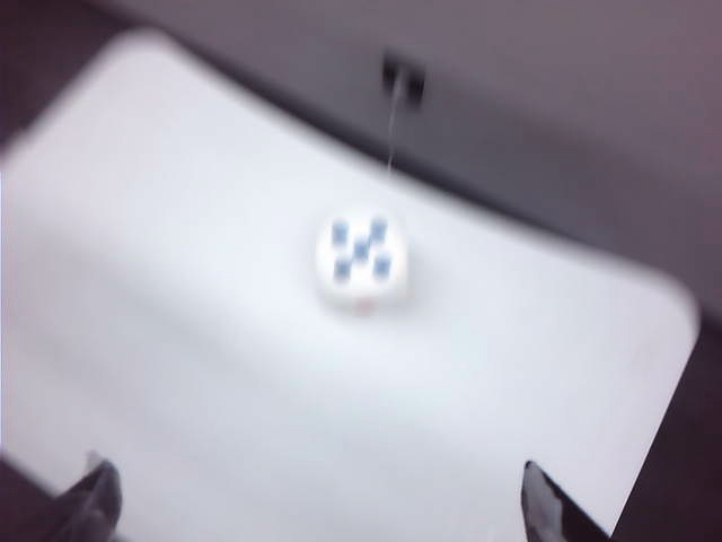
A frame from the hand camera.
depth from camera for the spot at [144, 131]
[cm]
The spot at [144, 131] sits about 61.6cm away.
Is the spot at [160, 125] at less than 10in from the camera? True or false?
False
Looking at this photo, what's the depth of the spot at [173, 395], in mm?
Depth: 502mm.
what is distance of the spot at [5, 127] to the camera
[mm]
Approximately 650mm.
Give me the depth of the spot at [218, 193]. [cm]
Maybe 58.3cm.
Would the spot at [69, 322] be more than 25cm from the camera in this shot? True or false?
True
